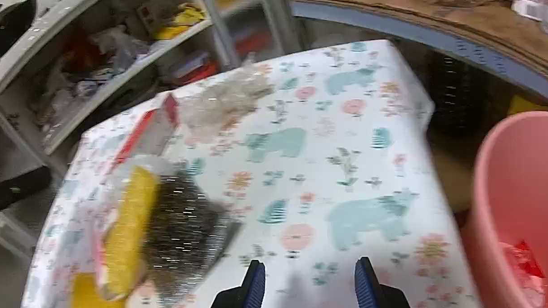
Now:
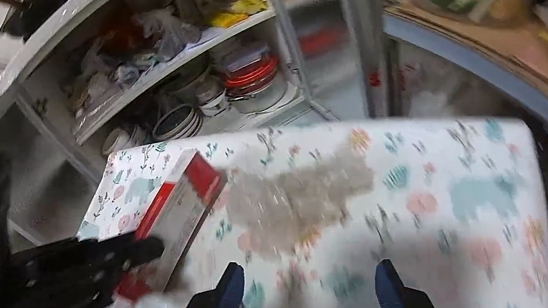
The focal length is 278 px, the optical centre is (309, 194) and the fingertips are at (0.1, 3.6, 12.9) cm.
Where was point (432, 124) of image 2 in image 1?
[313, 51]
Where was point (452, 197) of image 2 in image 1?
[327, 84]
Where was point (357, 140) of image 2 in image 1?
[263, 70]
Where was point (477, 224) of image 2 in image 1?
[345, 94]
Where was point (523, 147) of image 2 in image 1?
[382, 51]
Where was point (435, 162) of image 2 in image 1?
[315, 71]
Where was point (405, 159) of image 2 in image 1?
[295, 74]
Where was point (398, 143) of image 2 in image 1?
[290, 66]
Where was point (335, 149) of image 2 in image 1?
[248, 78]
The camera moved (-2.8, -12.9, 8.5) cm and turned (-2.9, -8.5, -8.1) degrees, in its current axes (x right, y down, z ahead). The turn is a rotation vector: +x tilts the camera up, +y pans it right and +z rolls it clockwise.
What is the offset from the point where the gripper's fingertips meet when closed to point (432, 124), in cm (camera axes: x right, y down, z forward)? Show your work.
Match in image 1: (313, 51)
Lens distortion: too large to triangulate
Depth by eye ~ 21.6 cm
Right of the camera ~ 10.6 cm
Down from the camera ~ -6.0 cm
Offset = (right, down, depth) - fingertips = (10.6, -6.0, 21.6) - (0.1, 3.6, 12.9) = (10.5, -9.6, 8.7) cm
Between the fingers? no
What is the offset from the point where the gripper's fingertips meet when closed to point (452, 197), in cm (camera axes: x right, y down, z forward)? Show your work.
Match in image 1: (327, 84)
Lens distortion: too large to triangulate
Depth by eye ~ 18.5 cm
Right of the camera ~ 10.6 cm
Down from the camera ~ 0.2 cm
Offset = (right, down, depth) - fingertips = (10.6, 0.2, 18.5) - (0.1, 3.6, 12.9) = (10.5, -3.4, 5.6) cm
Between the fingers? no
